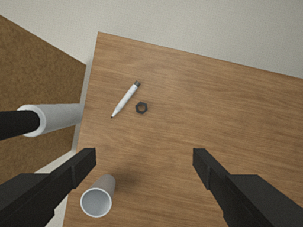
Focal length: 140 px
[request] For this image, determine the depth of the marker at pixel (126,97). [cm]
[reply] 38.1 cm
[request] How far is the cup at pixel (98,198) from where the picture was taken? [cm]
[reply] 38.3 cm
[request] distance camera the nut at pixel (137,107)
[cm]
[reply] 38.2 cm
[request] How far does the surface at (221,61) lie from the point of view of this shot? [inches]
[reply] 15.4 in
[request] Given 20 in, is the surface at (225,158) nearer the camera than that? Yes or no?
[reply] yes
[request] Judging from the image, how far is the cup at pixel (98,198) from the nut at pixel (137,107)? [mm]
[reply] 273 mm
